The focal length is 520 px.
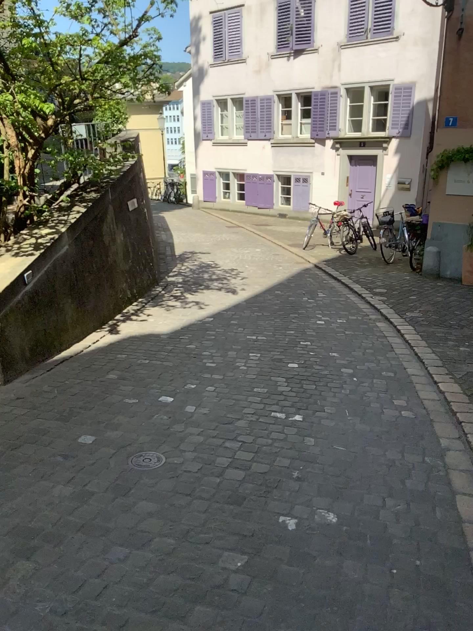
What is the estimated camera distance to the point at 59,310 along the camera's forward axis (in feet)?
14.7

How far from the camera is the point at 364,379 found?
13.6 feet

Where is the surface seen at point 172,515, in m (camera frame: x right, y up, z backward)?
(-0.28, -0.87, -2.26)

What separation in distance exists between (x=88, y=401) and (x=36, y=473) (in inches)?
35.8

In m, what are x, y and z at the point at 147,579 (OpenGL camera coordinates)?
(-0.32, -0.95, -1.88)

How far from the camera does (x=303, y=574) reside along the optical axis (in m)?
1.94

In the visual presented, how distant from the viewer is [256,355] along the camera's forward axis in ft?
15.2

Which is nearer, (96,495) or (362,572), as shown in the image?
(362,572)

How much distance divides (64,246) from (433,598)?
151 inches

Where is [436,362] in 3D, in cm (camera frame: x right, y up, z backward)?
(174, -43, -459)

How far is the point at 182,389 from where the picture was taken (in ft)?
12.3

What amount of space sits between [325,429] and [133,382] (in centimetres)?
146

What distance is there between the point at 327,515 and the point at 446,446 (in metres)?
1.10

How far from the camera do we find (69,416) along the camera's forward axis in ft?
10.5

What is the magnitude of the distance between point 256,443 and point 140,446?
649mm

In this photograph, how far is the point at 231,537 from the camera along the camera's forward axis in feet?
7.00

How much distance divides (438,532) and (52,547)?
1.59 m

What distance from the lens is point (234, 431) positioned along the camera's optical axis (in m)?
3.12

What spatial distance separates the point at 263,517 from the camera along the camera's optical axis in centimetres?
228
